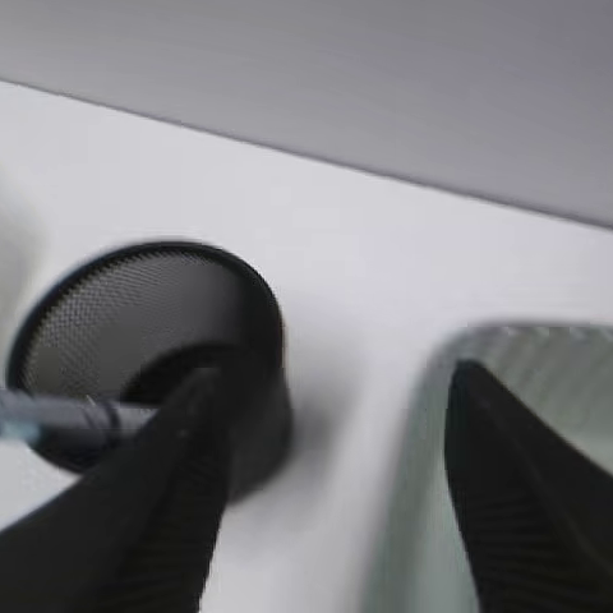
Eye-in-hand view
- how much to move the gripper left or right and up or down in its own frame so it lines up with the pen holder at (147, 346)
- left: 77 mm, then down: 57 mm
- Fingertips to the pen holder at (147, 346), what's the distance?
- 160 mm
